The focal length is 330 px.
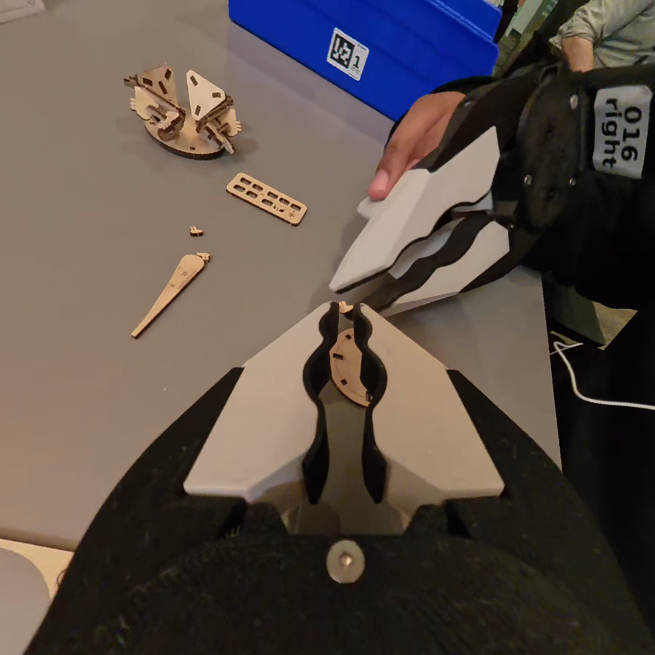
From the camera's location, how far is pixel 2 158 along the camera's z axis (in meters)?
0.194

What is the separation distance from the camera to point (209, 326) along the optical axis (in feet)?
0.583

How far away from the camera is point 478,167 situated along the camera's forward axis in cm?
14.8

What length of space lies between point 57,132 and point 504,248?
10.79 inches

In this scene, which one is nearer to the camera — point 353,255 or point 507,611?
point 507,611

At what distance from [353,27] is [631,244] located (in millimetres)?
345

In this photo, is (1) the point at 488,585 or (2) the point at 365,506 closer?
(1) the point at 488,585

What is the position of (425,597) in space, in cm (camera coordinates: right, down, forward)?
(1.4, 3.9, 4.4)

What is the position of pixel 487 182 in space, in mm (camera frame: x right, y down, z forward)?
(78, -69, 153)

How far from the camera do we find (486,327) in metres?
0.249

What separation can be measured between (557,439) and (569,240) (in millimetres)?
209

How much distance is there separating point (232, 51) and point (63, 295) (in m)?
0.316

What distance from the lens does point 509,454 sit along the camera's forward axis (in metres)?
0.067

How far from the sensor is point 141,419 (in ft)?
0.476

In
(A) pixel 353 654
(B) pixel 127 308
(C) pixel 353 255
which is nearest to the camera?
(A) pixel 353 654

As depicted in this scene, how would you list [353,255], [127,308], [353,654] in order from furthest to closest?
[127,308] > [353,255] > [353,654]

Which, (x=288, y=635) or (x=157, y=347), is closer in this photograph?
(x=288, y=635)

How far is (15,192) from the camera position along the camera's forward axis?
0.185 meters

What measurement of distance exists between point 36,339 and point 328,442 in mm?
137

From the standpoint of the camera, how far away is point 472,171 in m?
0.147

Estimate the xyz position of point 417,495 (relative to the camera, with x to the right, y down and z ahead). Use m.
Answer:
(0.019, 0.035, 0.064)

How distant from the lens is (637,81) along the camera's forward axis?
13.7 centimetres
